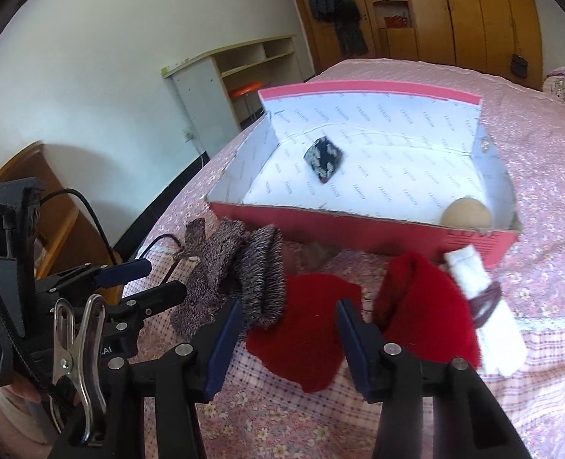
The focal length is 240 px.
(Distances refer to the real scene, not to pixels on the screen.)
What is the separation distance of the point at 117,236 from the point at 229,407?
50.88 inches

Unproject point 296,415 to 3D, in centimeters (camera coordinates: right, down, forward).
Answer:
(0.8, 12.4, 12.4)

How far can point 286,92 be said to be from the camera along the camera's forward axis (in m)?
0.258

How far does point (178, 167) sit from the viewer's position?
4.513ft

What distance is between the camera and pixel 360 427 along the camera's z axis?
10.7 cm

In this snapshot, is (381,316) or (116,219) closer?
(381,316)

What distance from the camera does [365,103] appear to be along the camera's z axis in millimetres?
234

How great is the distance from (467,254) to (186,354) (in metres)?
0.168

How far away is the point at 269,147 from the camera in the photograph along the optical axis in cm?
31.3

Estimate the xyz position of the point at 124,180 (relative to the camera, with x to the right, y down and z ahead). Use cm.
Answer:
(-85.5, -27.6, 106.9)

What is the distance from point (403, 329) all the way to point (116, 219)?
1.368 m

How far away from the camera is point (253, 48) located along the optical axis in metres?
1.283

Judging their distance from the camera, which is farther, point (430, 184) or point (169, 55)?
point (169, 55)

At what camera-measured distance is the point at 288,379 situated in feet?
0.426

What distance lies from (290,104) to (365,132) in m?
0.099

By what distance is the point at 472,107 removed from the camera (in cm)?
16.8

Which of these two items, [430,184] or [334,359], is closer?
[334,359]

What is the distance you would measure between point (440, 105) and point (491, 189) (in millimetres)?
104

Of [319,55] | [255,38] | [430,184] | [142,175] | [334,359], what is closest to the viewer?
[334,359]

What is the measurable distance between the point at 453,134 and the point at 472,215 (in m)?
0.136

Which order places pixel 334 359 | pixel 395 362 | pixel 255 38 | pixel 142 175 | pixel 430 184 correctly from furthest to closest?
pixel 255 38 > pixel 142 175 > pixel 430 184 > pixel 334 359 > pixel 395 362

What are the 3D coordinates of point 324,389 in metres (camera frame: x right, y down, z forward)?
(0.027, 0.104, 0.129)

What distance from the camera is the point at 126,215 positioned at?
3.685 ft
